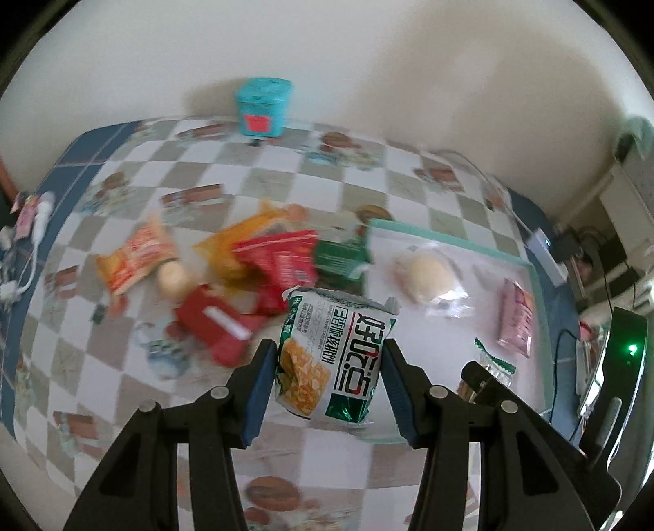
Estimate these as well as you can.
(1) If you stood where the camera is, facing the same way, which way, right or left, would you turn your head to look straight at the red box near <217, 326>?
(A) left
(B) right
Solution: (A) left
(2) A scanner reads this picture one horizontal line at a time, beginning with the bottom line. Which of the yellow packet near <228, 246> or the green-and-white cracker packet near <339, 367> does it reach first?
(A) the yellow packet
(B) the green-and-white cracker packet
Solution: (B) the green-and-white cracker packet
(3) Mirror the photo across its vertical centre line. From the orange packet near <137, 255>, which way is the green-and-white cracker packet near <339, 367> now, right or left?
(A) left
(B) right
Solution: (A) left
